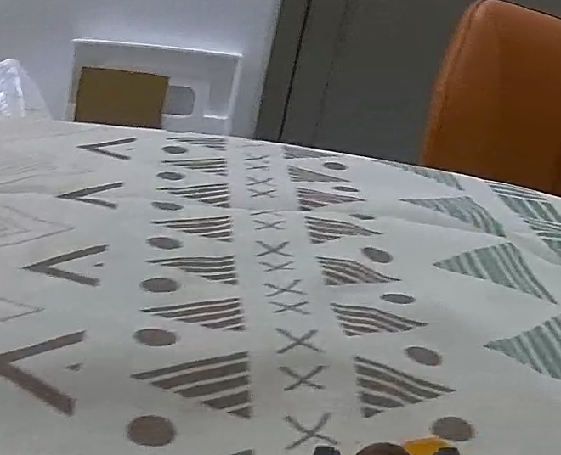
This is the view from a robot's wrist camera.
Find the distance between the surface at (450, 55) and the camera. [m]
It's 0.708 metres away.
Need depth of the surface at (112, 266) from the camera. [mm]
The surface at (112, 266) sits about 321 millimetres away.
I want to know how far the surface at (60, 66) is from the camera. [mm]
Roughly 1641 millimetres from the viewpoint.
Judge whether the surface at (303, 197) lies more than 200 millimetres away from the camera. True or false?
true
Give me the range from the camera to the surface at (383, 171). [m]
0.506 metres or so.
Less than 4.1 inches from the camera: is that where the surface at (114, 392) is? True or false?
false
